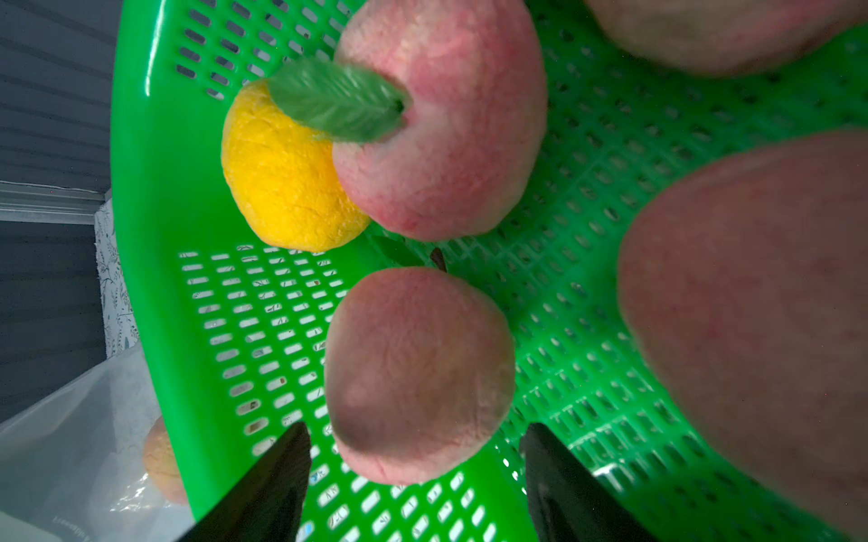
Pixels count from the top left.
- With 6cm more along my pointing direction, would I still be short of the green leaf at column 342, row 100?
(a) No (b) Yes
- a
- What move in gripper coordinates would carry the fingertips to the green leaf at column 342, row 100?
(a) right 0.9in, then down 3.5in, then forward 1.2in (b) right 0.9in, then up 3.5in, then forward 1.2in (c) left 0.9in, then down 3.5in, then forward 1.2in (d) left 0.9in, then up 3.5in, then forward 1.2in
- d
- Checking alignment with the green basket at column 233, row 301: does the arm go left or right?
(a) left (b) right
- a
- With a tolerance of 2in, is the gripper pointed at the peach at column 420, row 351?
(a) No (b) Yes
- b
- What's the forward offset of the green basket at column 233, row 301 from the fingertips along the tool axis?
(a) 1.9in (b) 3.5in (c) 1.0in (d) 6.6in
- a
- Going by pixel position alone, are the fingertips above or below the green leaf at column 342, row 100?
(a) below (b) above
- a
